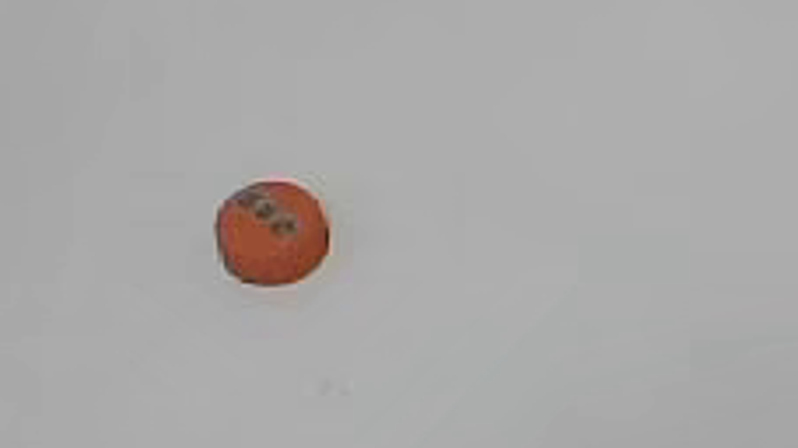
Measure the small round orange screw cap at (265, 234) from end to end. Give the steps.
Actual span ≈ 2.9 cm
Opposite edges: (218, 234), (327, 234)
Apparent span = 327 − 218 = 109 px
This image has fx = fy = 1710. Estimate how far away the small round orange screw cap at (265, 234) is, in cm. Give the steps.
Depth = focal length × actual span ÷ apparent span = 1710 × 2.9 ÷ 109 = 45.5 cm
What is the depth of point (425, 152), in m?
0.495
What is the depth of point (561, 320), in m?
0.455
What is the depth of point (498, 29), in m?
0.525
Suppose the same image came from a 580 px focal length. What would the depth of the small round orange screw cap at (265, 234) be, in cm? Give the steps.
Depth = focal length × actual span ÷ apparent span = 580 × 2.9 ÷ 109 = 15.4 cm
